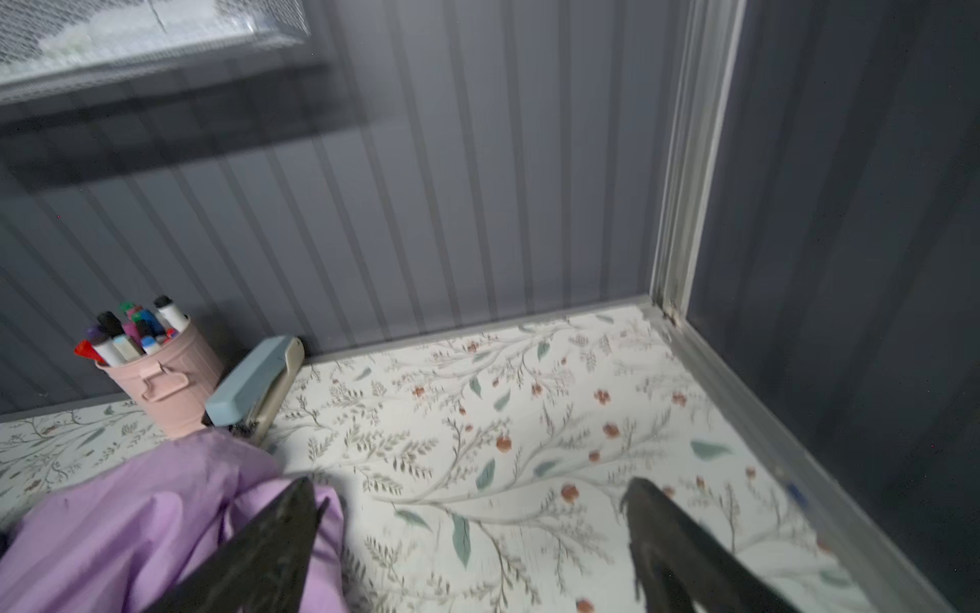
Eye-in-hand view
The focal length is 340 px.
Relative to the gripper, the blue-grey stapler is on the left.
